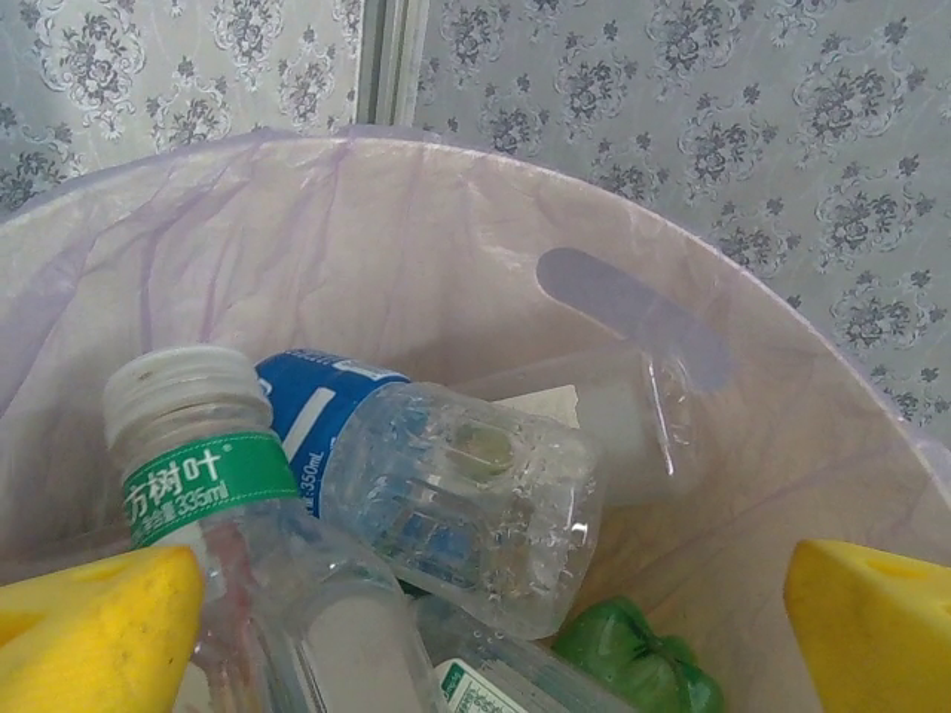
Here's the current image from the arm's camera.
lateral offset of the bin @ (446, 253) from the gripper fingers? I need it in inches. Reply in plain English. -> Something like 0.7 in left.
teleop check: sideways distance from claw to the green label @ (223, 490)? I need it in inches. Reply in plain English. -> My estimate is 2.5 in left.
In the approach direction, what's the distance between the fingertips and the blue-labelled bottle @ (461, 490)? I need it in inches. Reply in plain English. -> 2.4 in ahead.
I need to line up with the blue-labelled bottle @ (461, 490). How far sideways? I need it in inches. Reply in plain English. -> Best guess: 0.3 in left.
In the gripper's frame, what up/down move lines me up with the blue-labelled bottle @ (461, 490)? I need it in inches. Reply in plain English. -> The gripper should go 1.2 in down.
